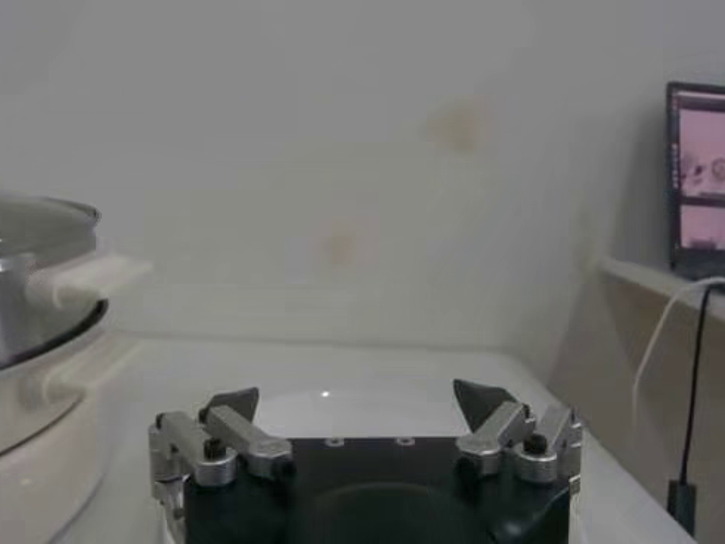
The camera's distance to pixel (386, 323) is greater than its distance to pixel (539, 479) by 58.6 centimetres.
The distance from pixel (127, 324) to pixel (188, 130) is 28.7 centimetres.
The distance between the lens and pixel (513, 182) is 70.8 centimetres.
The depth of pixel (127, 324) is 68.0 centimetres.
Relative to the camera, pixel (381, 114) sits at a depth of 66.3 centimetres.
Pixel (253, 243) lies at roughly 68.0 centimetres from the camera.
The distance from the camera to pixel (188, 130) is 63.5 centimetres.
